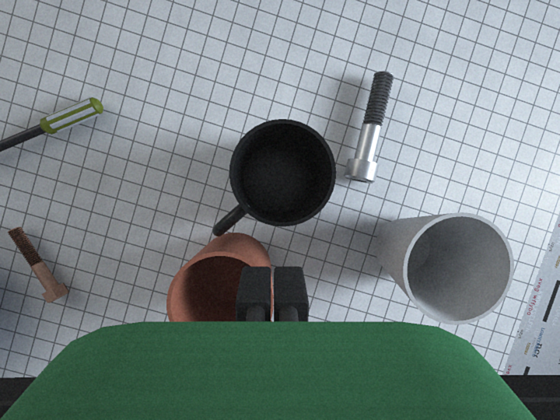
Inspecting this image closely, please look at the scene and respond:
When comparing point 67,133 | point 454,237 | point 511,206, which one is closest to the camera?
point 454,237

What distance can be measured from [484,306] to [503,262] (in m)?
0.04

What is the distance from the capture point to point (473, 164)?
0.33 m

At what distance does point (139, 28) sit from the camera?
30.6 centimetres

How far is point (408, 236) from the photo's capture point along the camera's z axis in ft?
0.80

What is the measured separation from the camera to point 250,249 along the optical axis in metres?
0.26

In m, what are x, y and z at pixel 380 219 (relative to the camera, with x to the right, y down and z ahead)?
(0.107, 0.010, 0.328)

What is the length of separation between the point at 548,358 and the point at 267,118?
5.016 feet

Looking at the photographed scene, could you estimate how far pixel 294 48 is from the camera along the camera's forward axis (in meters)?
0.31

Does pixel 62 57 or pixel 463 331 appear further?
pixel 463 331

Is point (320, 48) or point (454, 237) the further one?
point (320, 48)

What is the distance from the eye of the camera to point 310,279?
32.8 cm

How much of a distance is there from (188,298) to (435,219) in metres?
0.21

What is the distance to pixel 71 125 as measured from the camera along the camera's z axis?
0.30m

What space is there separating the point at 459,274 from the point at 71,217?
0.38m

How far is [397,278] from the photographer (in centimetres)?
25.5

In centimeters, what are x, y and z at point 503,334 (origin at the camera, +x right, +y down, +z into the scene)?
(24.7, 13.7, 34.2)
